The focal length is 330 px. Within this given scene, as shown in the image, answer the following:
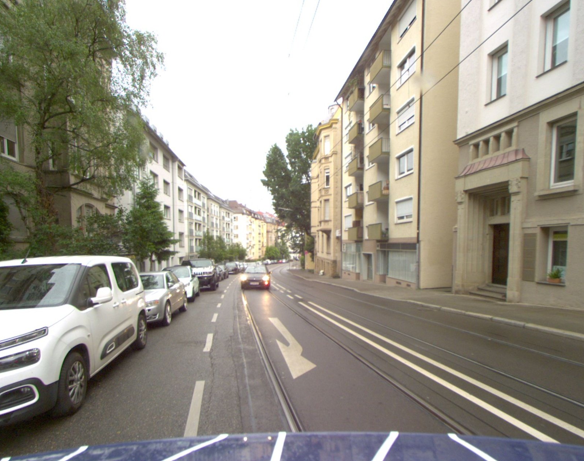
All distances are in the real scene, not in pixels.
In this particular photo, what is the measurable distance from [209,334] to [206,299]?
7.96m

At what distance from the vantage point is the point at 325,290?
19311 mm

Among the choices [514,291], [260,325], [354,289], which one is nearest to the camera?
[260,325]

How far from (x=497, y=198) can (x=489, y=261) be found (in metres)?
2.46

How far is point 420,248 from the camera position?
57.0 ft

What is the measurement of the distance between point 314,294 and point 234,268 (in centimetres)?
3106

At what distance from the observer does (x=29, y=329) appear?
3.19 meters

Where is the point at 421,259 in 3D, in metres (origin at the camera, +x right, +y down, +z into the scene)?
(6.66, 1.57, 17.20)

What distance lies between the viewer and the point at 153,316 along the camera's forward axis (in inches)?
298

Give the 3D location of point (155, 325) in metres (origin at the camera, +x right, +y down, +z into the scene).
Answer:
(-3.29, 2.31, 7.66)

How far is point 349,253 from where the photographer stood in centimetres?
2977

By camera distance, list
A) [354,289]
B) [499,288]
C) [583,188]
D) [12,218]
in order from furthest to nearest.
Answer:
[354,289]
[12,218]
[499,288]
[583,188]

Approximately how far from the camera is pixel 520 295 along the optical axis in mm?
10942

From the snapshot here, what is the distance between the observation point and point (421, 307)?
1142cm

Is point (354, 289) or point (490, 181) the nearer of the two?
point (490, 181)

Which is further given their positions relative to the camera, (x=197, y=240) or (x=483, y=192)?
(x=197, y=240)

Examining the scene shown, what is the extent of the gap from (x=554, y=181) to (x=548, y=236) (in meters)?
1.66

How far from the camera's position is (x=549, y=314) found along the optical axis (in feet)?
32.0

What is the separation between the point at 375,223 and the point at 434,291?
24.8 ft

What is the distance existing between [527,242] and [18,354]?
42.3ft

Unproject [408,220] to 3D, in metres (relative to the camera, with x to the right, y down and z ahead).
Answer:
(6.52, -0.46, 19.10)

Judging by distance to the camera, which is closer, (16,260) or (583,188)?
(583,188)

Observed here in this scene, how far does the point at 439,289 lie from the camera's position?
56.7 ft
